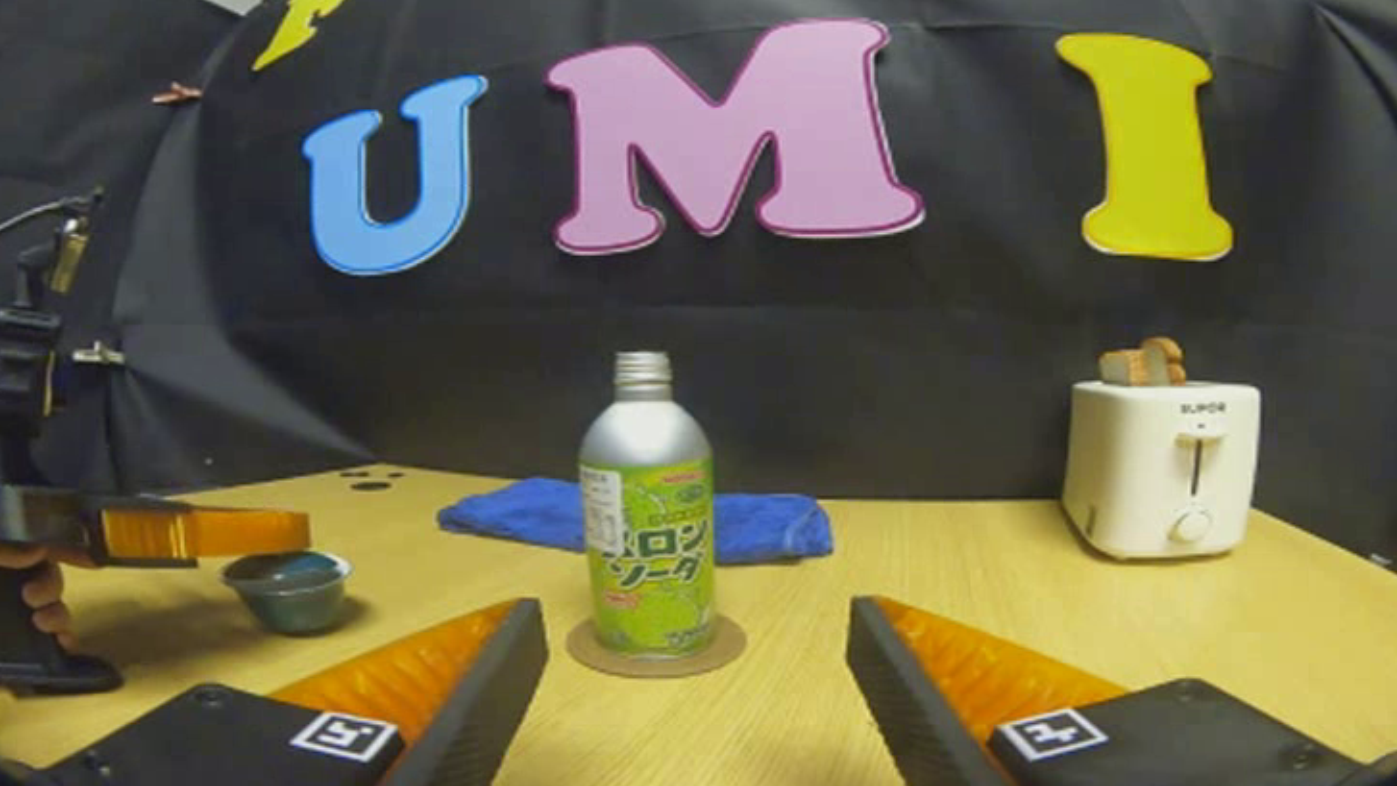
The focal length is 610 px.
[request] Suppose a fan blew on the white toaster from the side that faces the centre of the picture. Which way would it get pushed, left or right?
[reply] right
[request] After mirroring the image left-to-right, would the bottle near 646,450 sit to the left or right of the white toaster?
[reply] right
